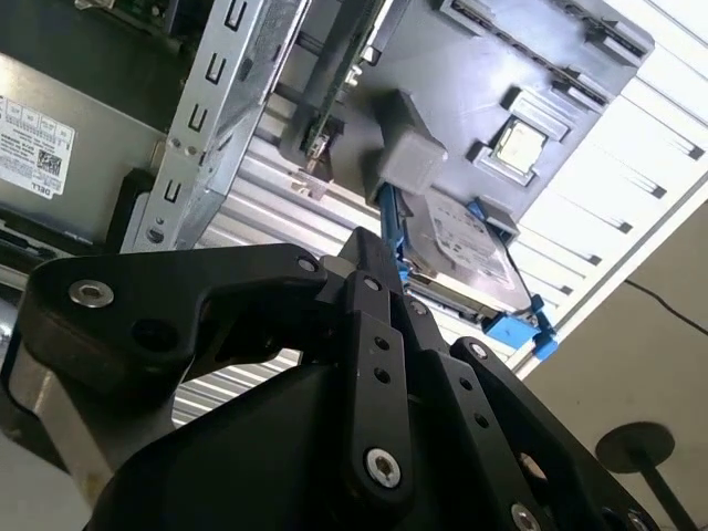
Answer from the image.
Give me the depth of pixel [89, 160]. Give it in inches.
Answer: 8.3 inches.
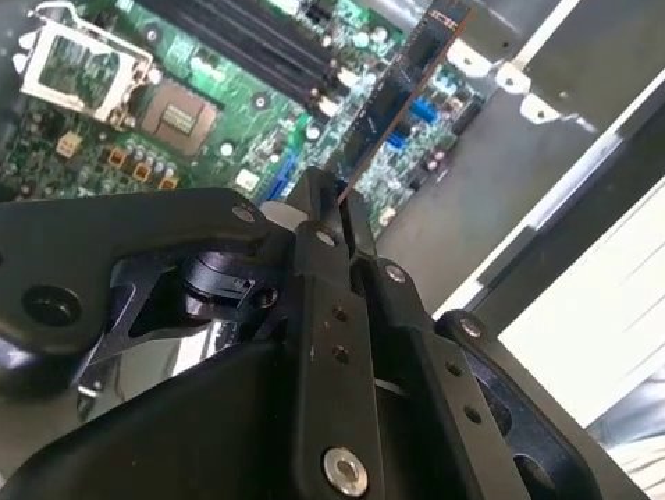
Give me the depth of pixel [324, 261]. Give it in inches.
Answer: 4.3 inches.
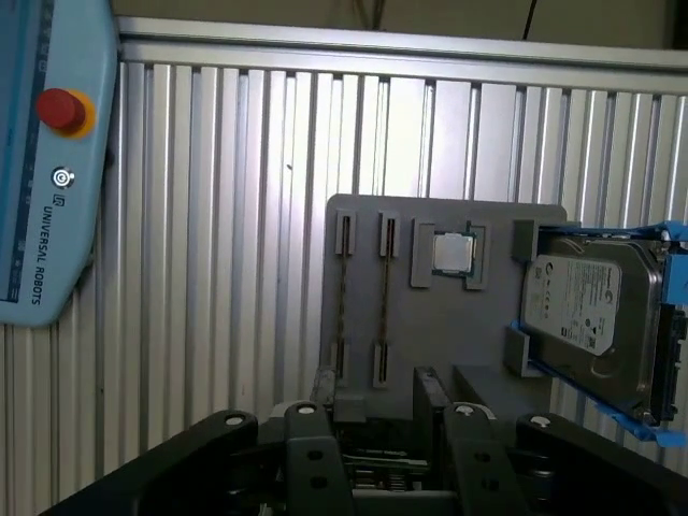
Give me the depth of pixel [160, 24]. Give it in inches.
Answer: 13.7 inches.
